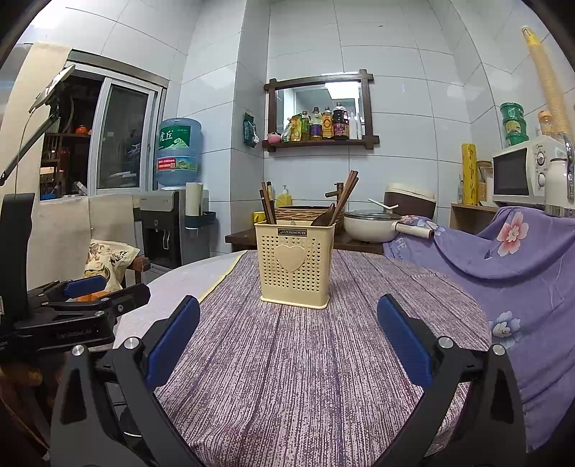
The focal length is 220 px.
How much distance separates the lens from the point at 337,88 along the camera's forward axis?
1.263 m

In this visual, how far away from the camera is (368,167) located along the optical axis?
128.6cm

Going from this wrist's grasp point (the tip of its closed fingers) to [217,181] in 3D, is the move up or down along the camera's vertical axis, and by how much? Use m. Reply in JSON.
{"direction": "up", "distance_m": 0.322}

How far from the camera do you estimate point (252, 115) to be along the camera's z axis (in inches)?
51.45

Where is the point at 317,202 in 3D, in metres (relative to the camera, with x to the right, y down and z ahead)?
(0.197, -0.190, 1.432)

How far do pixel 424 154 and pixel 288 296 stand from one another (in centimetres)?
128.9

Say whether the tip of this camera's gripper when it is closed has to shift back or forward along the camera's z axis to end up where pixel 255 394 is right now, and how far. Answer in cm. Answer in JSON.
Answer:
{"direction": "forward", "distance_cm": 6.2}

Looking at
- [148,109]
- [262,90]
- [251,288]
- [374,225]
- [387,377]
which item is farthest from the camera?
[262,90]

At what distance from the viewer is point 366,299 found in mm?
420

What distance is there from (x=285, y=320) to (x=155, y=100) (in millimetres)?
1537

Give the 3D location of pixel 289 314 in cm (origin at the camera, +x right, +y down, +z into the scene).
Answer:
(0.4, 14.7, 37.4)

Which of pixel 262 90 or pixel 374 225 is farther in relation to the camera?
pixel 262 90

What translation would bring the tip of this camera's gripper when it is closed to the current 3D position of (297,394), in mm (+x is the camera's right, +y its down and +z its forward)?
(10, 139, 62)

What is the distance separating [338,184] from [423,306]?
102.9 cm

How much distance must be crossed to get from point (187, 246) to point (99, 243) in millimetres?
536

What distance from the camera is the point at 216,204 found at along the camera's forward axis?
1229mm

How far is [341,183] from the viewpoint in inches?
50.70

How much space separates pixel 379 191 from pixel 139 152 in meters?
1.544

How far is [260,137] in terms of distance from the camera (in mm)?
1439

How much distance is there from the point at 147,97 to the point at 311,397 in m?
1.648

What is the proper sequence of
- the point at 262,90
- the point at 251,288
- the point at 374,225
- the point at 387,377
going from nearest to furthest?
the point at 387,377
the point at 251,288
the point at 374,225
the point at 262,90

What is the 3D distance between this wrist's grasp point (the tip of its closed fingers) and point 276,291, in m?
0.301

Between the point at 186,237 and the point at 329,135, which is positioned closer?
the point at 186,237

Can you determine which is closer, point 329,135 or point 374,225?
point 374,225

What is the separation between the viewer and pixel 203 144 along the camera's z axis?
3.965 ft

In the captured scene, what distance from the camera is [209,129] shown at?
1.180m

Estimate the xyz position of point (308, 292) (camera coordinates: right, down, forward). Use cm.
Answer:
(3.9, 11.2, 39.6)
